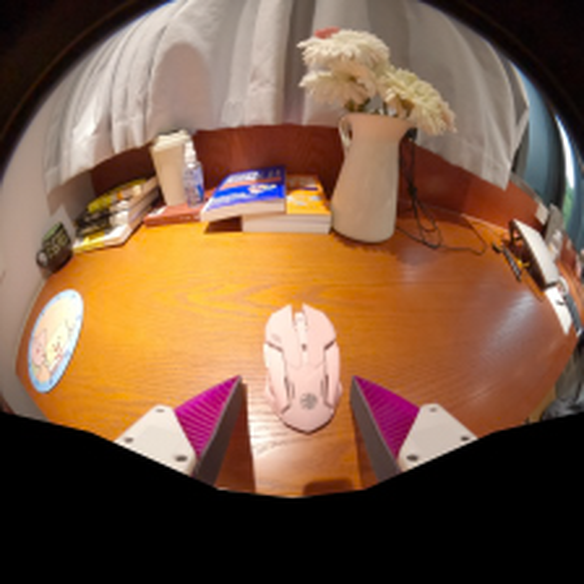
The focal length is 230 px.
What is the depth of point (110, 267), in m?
0.316
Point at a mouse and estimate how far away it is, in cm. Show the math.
Position in the image: (301, 350)
Edges: (267, 368), (337, 368)
Span in pixels = 337 - 267 = 70 px
True span ≈ 5.7 cm
Distance from the camera = focal length * true span / span in pixels = 230 * 5.7 / 70 = 18.7 cm
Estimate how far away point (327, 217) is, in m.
0.359
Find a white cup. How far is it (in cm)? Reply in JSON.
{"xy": [168, 152], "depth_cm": 32.5}
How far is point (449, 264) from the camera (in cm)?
34.4
